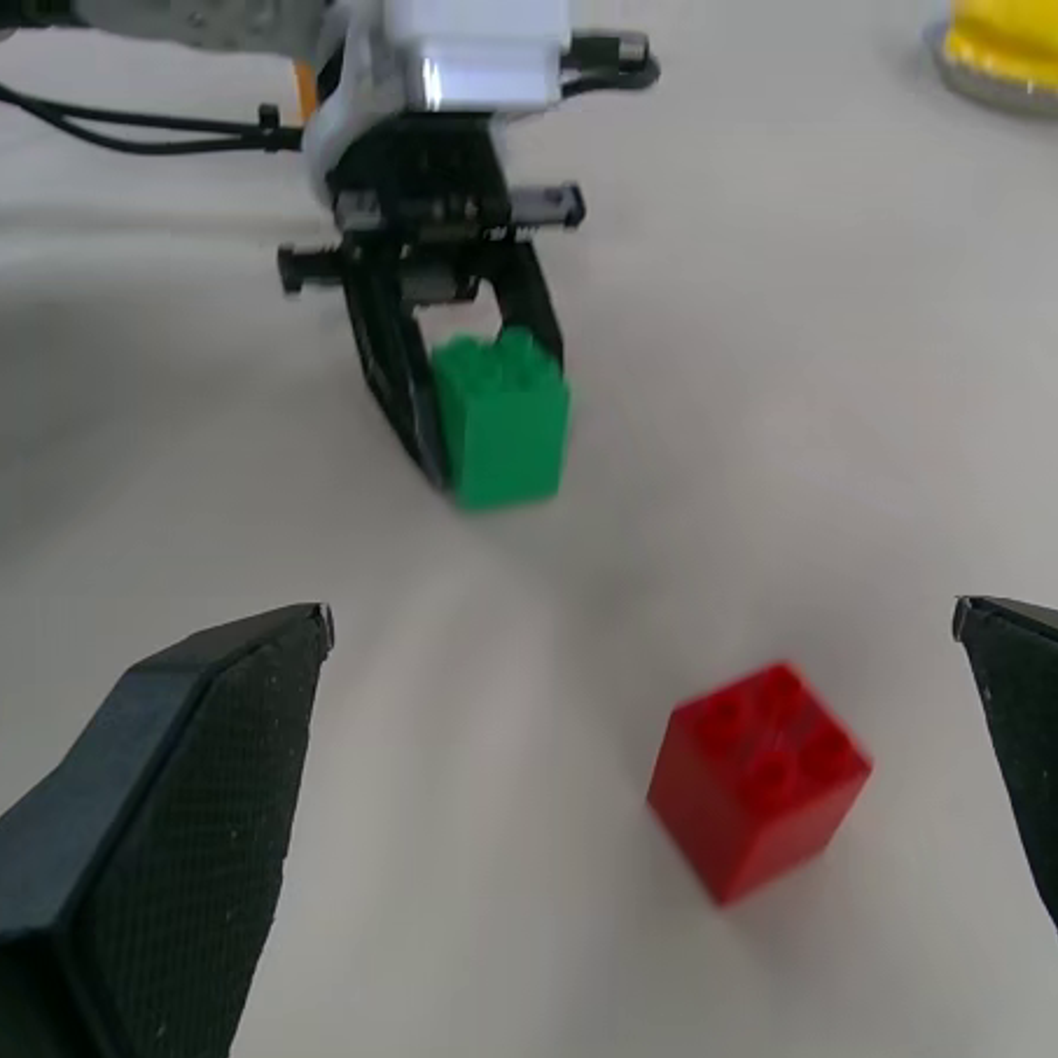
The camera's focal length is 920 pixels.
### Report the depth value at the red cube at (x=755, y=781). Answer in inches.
approx. 7.1 inches

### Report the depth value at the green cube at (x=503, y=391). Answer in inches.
approx. 9.9 inches

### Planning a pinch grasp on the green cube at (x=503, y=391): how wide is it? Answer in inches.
approx. 1.4 inches

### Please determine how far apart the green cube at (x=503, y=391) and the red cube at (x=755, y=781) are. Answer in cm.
approx. 12.7 centimeters

